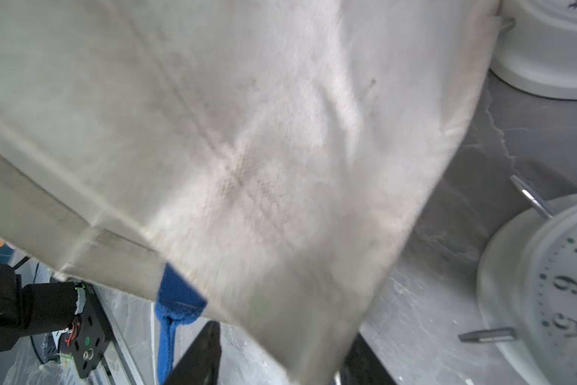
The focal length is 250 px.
Operator: For alignment with the white round clock at (x=556, y=283), is a left correction of the hand required? Answer yes or no.
Robot: No
Operator: Camera-to-white round clock at (x=556, y=283) range?
Robot: Close to 115 mm.
